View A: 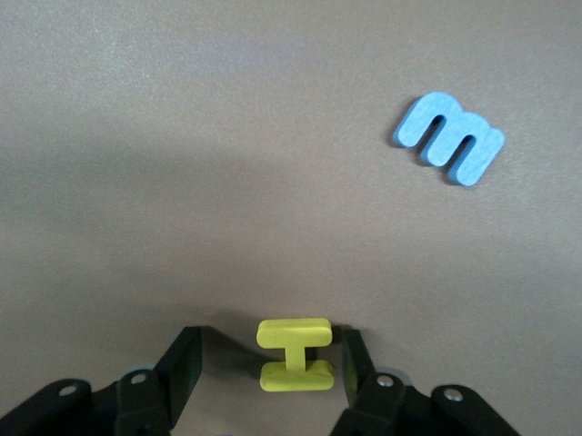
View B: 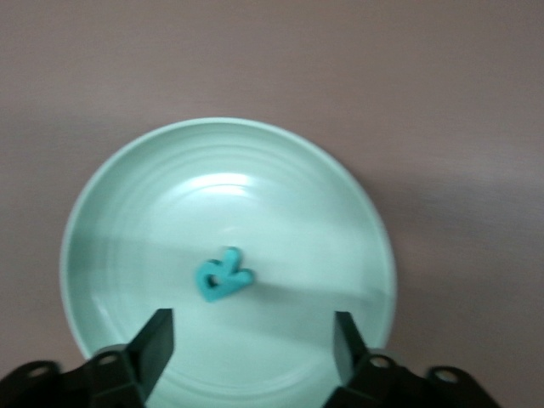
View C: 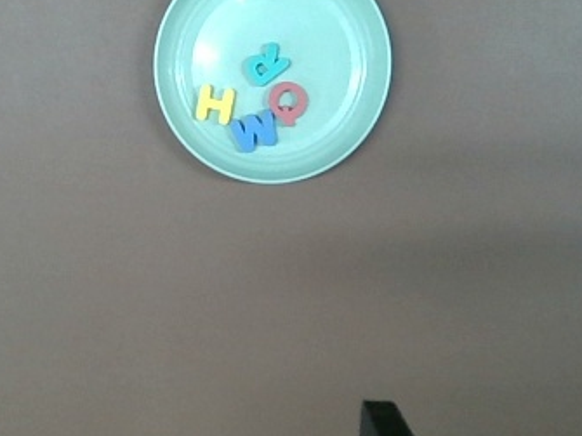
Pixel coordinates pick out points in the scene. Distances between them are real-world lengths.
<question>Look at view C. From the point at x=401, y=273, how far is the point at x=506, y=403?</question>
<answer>Approximately 161 millimetres.</answer>
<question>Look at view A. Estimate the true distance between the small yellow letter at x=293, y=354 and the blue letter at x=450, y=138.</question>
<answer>approx 105 millimetres</answer>
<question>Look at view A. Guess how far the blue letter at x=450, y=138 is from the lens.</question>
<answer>130 millimetres from the camera.</answer>
